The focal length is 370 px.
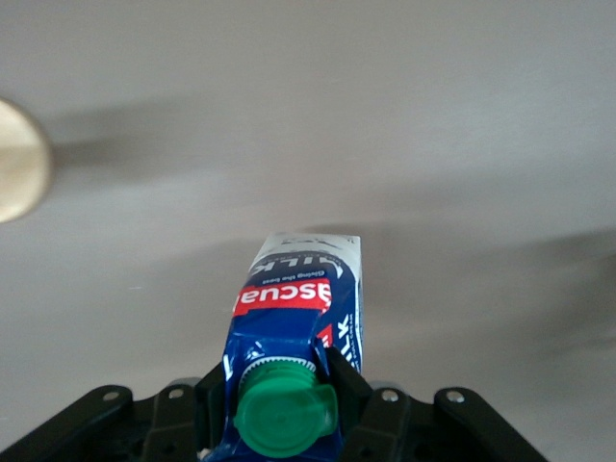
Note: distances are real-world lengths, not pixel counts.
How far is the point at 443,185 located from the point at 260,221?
0.638 ft

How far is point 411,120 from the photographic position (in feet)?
1.245

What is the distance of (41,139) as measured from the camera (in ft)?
1.175

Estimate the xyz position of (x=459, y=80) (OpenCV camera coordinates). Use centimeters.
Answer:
(15.1, -15.7, 37.7)

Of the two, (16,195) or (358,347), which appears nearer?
(358,347)

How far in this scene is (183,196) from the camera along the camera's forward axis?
0.378m

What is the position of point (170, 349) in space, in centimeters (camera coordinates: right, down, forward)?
(-15.0, 12.3, 39.8)

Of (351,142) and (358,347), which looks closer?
(358,347)

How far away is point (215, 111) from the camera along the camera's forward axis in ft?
1.208

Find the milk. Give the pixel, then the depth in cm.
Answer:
[299, 318], 14.4 cm

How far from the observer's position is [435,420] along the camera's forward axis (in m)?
0.103

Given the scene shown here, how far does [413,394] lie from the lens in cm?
41.9

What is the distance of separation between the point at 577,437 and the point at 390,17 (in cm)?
51.7

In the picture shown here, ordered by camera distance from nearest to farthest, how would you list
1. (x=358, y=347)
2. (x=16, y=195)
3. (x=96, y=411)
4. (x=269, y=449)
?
1. (x=96, y=411)
2. (x=269, y=449)
3. (x=358, y=347)
4. (x=16, y=195)

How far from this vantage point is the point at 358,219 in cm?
39.0

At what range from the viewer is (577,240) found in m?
0.405

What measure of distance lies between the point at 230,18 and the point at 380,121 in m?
0.177

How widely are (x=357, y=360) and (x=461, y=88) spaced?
0.317 m
